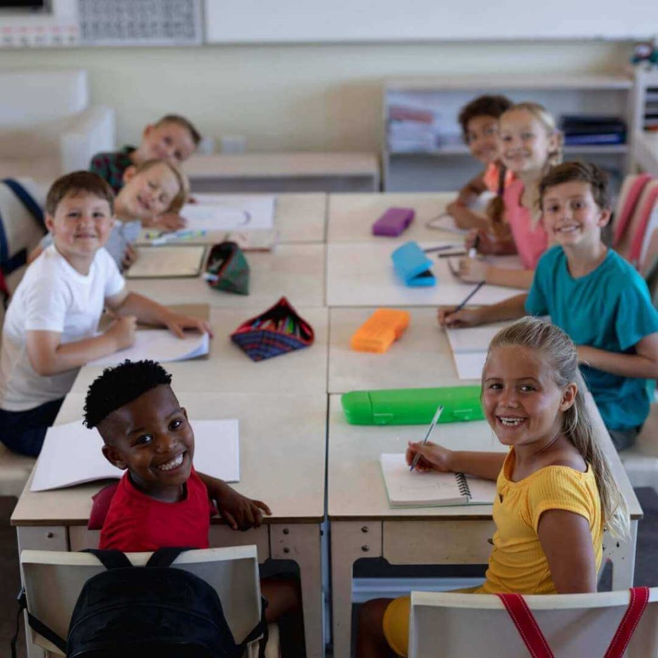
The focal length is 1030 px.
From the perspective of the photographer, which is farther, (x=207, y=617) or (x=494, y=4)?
(x=494, y=4)

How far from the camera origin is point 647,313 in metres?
2.32

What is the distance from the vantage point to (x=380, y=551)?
74.6 inches

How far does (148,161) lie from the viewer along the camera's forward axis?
3.40 meters

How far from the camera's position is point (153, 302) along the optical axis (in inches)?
108

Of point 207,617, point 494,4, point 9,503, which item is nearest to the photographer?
point 207,617

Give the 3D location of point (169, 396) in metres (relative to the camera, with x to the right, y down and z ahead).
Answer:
(-0.28, 0.12, 1.79)

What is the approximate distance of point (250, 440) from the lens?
6.93ft

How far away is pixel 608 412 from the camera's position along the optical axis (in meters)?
2.45

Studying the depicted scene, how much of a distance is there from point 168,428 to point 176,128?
225 cm

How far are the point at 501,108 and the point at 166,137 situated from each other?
1228 mm

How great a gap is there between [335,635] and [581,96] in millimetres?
4194

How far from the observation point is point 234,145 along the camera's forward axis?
5523 mm

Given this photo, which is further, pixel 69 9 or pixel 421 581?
pixel 69 9

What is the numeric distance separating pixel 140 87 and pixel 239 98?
533mm

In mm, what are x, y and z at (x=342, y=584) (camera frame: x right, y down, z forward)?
(25, 480, 1934)

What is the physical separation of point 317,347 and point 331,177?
109 inches

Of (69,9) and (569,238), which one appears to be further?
(69,9)

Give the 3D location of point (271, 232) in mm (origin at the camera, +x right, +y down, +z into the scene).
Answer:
(-189, -316, 3383)

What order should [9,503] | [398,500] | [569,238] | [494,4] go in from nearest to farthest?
[398,500] → [569,238] → [9,503] → [494,4]

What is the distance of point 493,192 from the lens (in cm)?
357

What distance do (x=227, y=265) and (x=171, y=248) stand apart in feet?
1.38

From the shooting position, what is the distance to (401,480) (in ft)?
6.37
